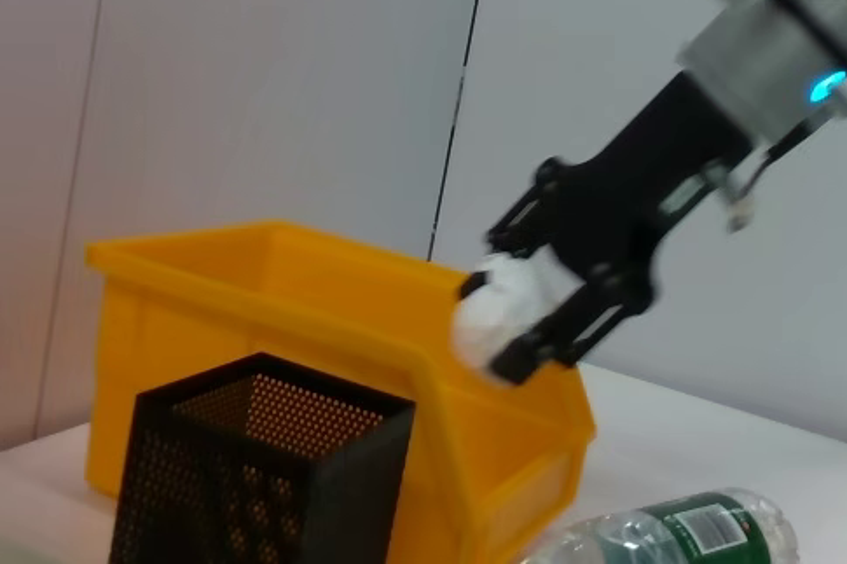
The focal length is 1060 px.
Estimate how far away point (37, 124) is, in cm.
52.4
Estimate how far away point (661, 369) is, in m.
0.864
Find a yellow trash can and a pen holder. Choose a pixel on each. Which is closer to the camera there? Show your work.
Yellow trash can: at (316, 322), depth: about 44.1 cm
Pen holder: at (264, 479), depth: about 33.6 cm
Compare the depths: 33.6 < 44.1
Answer: pen holder
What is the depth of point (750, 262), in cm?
83.7
